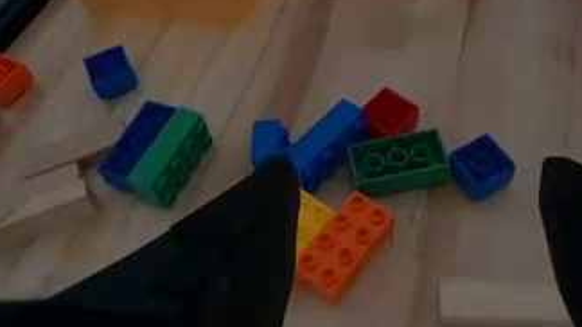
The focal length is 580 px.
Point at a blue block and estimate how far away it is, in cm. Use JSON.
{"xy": [480, 162], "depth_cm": 38.7}
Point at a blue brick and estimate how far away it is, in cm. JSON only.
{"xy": [320, 146], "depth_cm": 38.7}
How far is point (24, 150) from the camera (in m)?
0.43
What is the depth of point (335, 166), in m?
0.40
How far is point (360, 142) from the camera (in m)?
0.41
